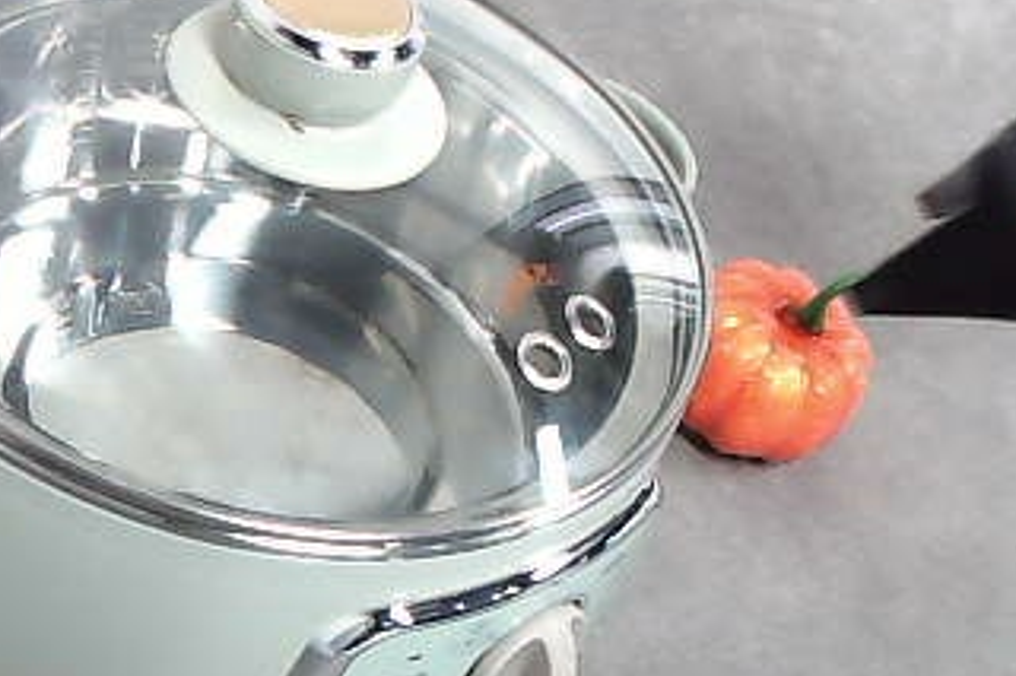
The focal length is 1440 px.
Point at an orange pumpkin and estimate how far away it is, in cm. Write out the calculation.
Pixel: (782, 382)
Opposite edges: (762, 458), (805, 276)
Size in pixels = √((805 − 762)² + (458 − 276)²) = 187 px
Real size ≈ 7.5 cm
Distance = focal length × real size ÷ size in pixels = 1440 × 7.5 ÷ 187 = 57.8 cm
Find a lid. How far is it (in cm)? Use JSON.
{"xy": [198, 198], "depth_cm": 46.1}
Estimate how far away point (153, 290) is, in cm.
48.1
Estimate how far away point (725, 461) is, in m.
0.574
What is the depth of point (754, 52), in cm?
77.3
